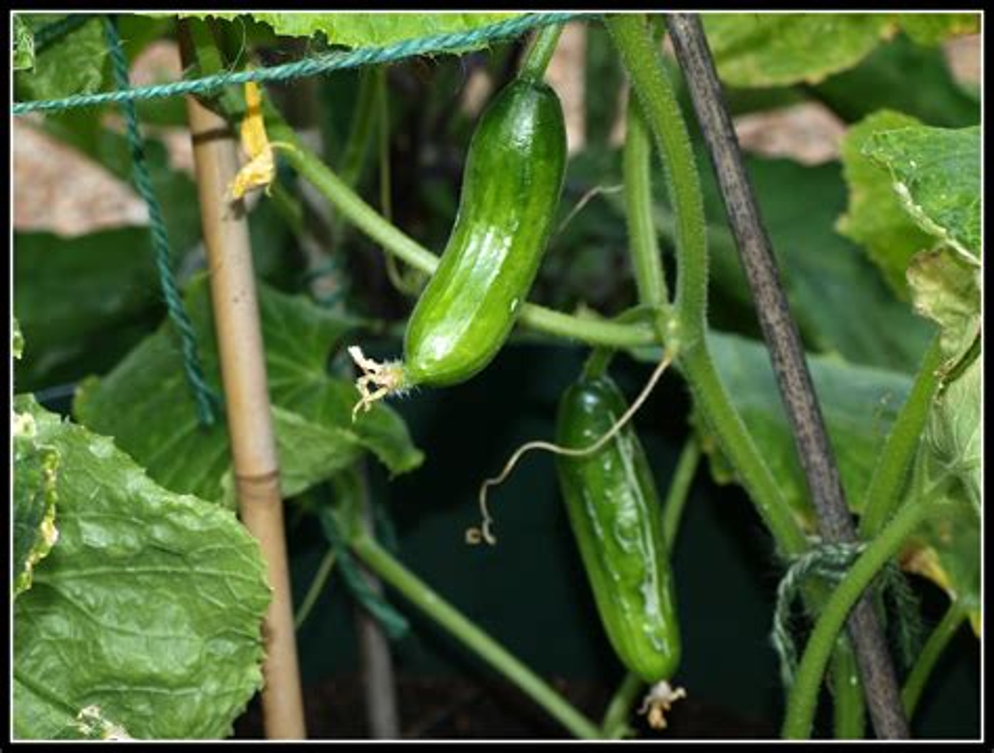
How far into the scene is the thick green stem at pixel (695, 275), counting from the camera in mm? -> 1064 millimetres
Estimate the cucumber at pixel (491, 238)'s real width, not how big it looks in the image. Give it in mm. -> 33 millimetres
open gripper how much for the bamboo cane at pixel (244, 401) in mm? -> 13 millimetres
